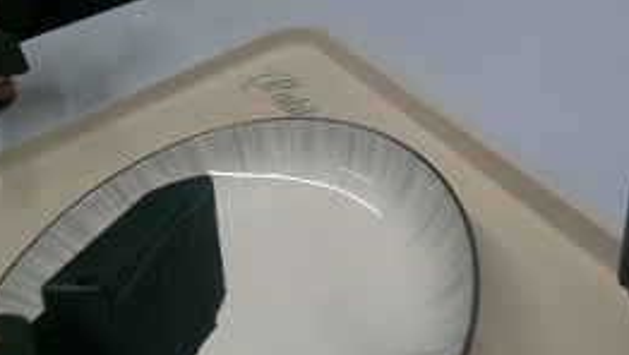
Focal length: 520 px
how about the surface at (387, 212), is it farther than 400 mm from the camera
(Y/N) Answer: N
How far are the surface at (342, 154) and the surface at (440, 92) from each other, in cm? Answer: 9 cm
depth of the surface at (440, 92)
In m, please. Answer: 0.29 m
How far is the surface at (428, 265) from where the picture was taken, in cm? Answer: 20 cm
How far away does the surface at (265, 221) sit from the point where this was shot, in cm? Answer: 25 cm
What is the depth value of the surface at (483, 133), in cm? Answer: 26 cm
